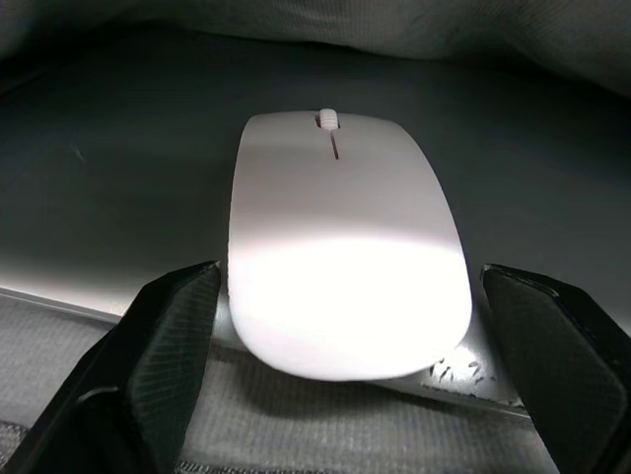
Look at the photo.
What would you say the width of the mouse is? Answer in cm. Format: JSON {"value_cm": 5.5}
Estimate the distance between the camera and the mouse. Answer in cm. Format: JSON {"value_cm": 8.7}
